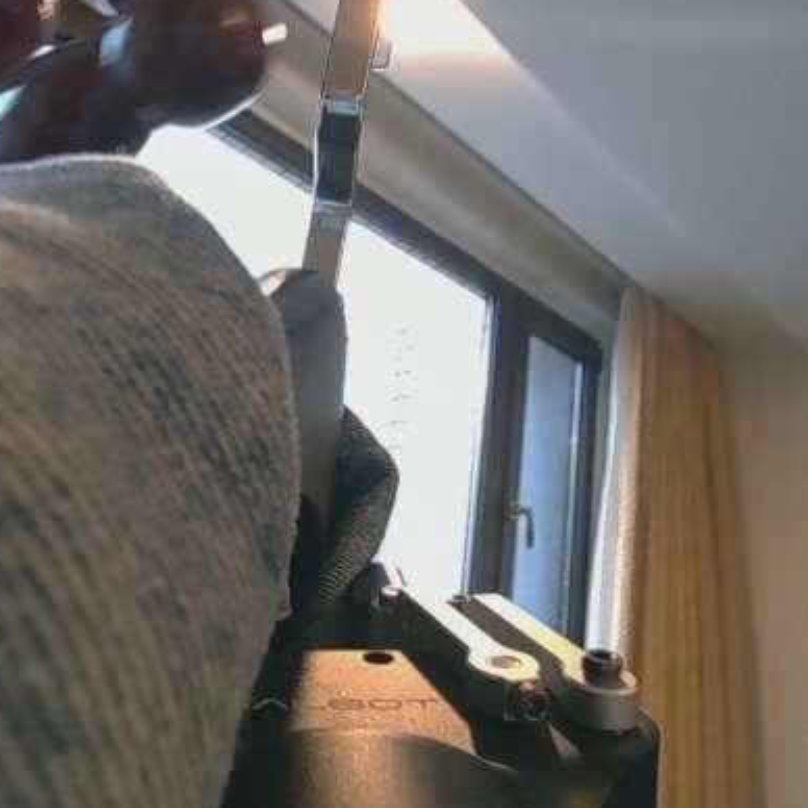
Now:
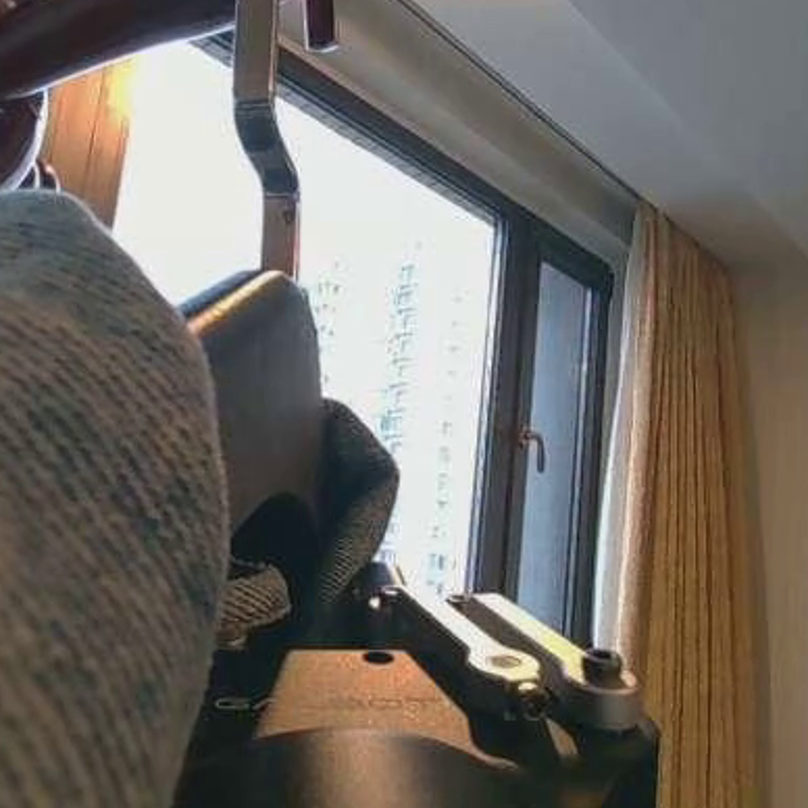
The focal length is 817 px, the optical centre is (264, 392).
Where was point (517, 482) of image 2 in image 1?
[505, 559]
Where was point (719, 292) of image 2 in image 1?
[708, 371]
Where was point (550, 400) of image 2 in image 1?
[540, 474]
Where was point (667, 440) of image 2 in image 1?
[656, 518]
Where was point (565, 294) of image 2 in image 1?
[554, 368]
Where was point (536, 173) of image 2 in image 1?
[526, 252]
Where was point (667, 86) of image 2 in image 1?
[650, 175]
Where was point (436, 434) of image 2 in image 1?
[424, 507]
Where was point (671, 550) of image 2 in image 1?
[660, 631]
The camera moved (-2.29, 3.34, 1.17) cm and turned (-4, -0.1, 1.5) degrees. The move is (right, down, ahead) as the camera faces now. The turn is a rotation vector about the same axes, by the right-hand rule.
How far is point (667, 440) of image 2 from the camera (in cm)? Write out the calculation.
Match in image 1: (656, 518)
Lens distortion: small
Without the rotation = (656, 518) rotated by (4, 0.1, -1.5) degrees = (657, 450)
Disparity in x = 657 − 667 = -10 px
Pixels from centre = 657 − 264 = 393 px
Depth = (focal length × move right − pixels from centre × move ahead) ÷ disparity = (817 × (-2.29) − 393 × 1.17) ÷ (-10) = (-1870.93 − 459.81) ÷ (-10) = -2330.74 ÷ (-10) = 233.1 cm
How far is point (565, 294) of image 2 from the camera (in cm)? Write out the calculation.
Match in image 1: (554, 368)
Lens distortion: small
Without the rotation = (554, 368) rotated by (4, 0.1, -1.5) degrees = (556, 303)
Disparity in x = 556 − 565 = -9 px, too small to triangulate
Depth by eye ≈ 271.9 cm
